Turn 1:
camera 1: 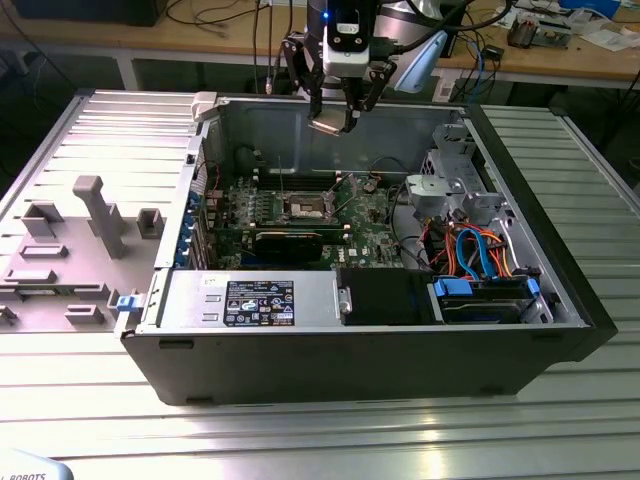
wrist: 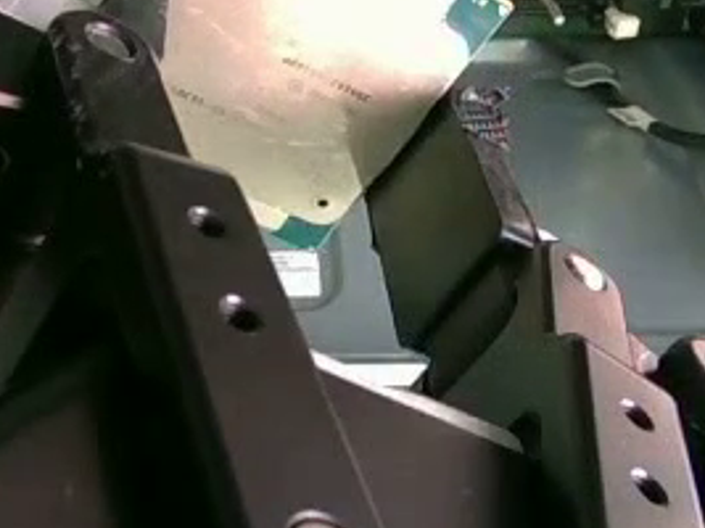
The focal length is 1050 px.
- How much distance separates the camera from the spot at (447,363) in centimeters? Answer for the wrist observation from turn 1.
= 12.9
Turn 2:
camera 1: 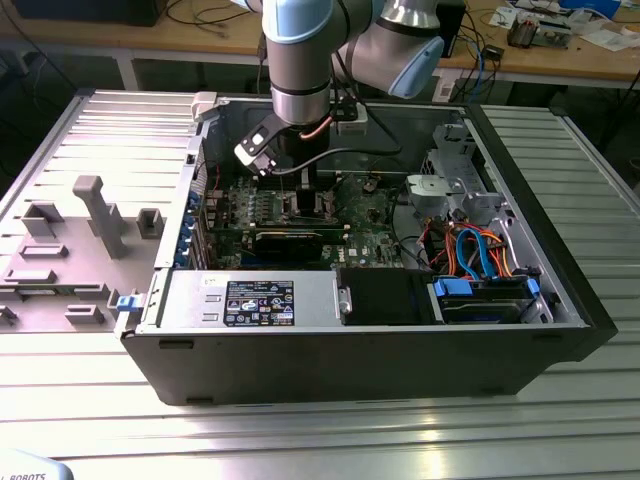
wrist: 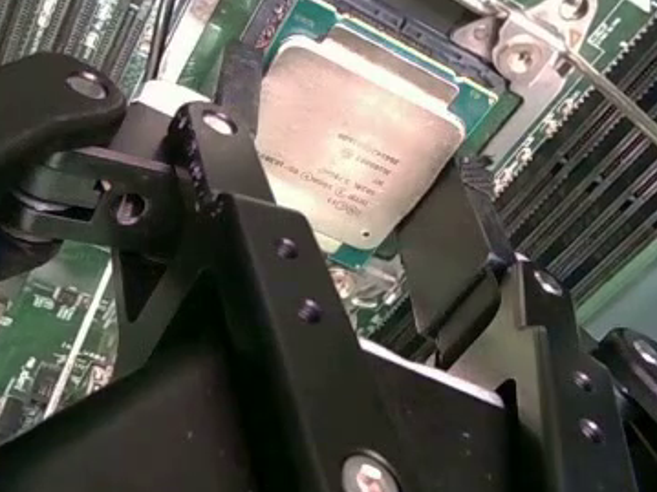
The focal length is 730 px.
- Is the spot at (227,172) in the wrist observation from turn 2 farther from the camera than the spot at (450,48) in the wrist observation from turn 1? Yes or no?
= no
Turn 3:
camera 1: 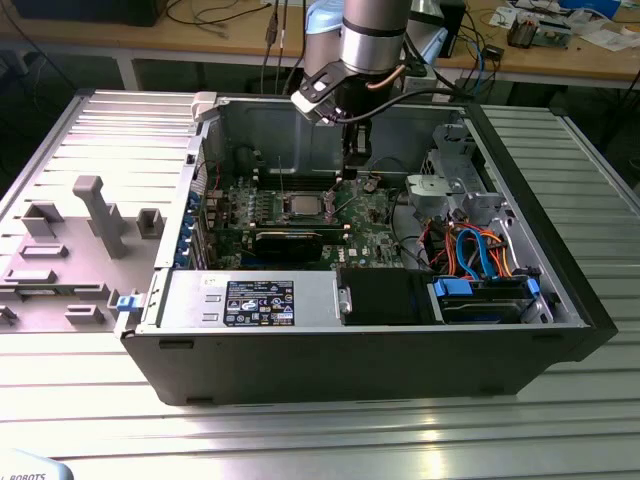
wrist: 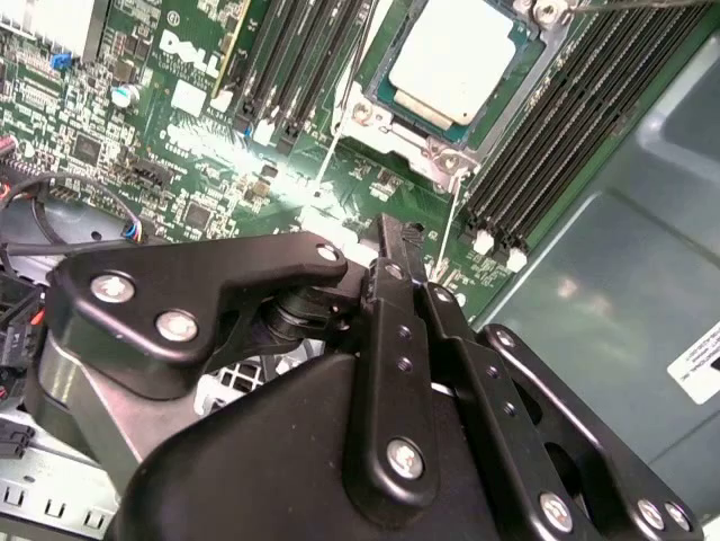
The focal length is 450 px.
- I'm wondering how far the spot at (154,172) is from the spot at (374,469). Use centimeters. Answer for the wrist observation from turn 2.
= 5.6
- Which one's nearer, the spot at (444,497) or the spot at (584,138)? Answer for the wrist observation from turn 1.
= spot at (444,497)
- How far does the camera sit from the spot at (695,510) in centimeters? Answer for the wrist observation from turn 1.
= 9.4
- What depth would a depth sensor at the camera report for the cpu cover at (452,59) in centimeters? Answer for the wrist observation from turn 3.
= 18.4
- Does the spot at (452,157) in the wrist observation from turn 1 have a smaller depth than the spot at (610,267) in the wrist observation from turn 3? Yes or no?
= yes
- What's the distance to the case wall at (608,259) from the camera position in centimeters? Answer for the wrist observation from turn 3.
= 18.8
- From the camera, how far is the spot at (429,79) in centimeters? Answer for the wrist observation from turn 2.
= 14.0
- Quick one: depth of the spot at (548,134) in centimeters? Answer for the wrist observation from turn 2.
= 15.8
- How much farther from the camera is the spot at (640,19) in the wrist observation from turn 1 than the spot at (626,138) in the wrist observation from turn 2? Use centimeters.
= 19.6
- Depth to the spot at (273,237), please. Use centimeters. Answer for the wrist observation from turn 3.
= 10.9
